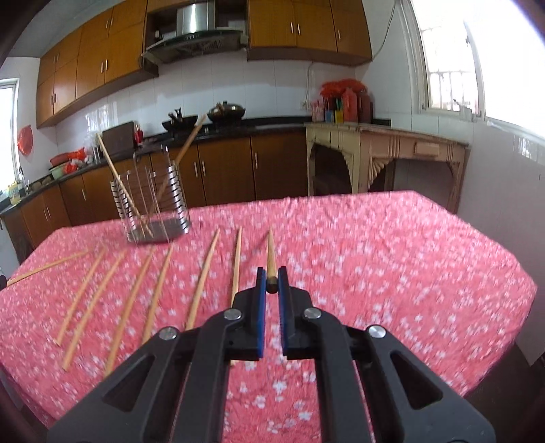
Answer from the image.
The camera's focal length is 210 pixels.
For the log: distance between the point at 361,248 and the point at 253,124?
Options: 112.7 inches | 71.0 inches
71.0 inches
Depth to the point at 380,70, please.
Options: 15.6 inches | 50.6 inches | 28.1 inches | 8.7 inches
50.6 inches
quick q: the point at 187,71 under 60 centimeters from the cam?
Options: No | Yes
No
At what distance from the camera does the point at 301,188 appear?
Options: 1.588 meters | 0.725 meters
1.588 meters
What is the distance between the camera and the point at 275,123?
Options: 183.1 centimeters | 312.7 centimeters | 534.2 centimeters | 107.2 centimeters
183.1 centimeters
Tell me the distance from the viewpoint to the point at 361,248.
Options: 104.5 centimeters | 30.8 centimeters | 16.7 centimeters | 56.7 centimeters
30.8 centimeters
